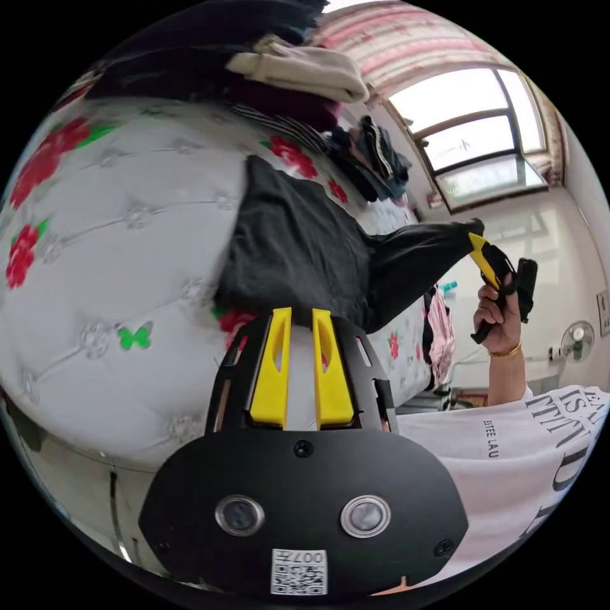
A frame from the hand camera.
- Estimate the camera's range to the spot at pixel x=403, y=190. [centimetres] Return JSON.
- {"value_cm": 55.6}
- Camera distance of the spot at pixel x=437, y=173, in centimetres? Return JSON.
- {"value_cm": 166.5}
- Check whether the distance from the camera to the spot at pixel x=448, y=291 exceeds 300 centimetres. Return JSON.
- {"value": false}
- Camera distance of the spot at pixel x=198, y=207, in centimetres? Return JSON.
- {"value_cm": 21.5}
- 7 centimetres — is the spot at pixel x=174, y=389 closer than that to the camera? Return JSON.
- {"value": false}
